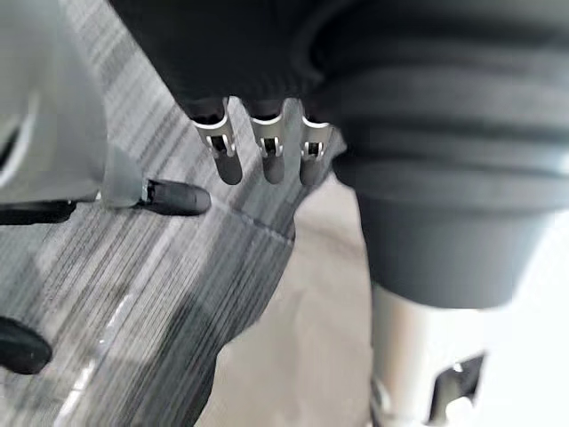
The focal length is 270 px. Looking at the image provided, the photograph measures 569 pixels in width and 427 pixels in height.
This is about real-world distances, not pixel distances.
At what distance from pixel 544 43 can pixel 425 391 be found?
0.239ft

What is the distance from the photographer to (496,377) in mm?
125

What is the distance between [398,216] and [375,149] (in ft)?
0.045

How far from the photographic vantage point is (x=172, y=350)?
508mm

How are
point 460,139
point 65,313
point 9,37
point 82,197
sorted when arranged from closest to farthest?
point 460,139 → point 9,37 → point 82,197 → point 65,313

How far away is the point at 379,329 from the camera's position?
6.6cm

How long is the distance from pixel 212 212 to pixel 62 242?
0.855 ft

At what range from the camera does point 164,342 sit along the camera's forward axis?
50.5 cm

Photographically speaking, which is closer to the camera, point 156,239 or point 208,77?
point 208,77

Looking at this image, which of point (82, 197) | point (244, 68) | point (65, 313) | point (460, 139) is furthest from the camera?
point (65, 313)

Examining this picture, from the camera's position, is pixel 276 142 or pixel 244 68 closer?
pixel 244 68

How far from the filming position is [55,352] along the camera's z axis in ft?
1.541

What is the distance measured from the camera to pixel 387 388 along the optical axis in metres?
0.072

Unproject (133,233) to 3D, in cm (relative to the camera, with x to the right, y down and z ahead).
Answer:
(-29.4, 2.2, 49.7)

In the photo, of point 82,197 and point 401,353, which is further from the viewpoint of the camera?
point 82,197

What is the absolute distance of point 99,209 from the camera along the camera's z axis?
0.486m

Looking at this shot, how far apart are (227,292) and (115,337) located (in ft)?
0.684

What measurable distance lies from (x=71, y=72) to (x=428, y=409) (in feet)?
0.678

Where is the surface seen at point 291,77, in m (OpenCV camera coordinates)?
(-0.001, -0.035, 0.065)

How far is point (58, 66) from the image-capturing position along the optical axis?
0.126 m

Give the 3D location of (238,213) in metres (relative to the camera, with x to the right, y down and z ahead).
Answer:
(-0.110, -0.015, 0.542)

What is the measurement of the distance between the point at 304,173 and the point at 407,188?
5.14 inches

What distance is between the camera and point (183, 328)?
1.683 feet
